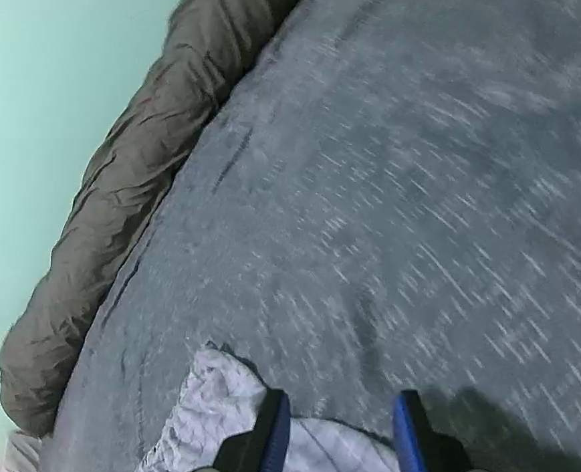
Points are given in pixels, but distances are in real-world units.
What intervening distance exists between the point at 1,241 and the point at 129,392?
0.991 m

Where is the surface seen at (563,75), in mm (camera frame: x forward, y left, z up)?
(135, -110, 73)

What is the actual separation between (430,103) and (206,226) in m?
0.327

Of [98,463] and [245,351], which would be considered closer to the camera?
[245,351]

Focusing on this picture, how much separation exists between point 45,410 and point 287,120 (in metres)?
1.102

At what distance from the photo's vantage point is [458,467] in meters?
0.076

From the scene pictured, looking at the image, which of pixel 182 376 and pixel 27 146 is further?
pixel 27 146

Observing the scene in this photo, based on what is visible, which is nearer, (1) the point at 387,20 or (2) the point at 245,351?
(2) the point at 245,351

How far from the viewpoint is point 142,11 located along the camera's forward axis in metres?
0.936

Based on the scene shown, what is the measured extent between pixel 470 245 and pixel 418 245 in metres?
0.029

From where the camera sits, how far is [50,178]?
3.493 feet

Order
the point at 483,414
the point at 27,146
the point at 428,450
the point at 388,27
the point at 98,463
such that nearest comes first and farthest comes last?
the point at 428,450 < the point at 483,414 < the point at 388,27 < the point at 98,463 < the point at 27,146

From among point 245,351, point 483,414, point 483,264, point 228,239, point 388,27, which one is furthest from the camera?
point 228,239

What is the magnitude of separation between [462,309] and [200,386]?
0.658 feet

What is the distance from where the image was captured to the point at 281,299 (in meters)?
0.252

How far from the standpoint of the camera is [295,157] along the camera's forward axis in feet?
1.134

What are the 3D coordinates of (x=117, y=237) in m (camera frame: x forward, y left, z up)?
(0.866, 0.390, 0.006)

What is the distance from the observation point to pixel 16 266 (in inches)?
44.75

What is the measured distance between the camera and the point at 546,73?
0.144 m

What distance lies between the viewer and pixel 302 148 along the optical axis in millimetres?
343

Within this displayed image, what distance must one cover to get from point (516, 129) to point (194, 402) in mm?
258

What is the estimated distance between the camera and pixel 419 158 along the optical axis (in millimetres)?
199

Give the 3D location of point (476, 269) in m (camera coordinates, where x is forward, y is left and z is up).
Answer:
(0.137, -0.067, -0.011)
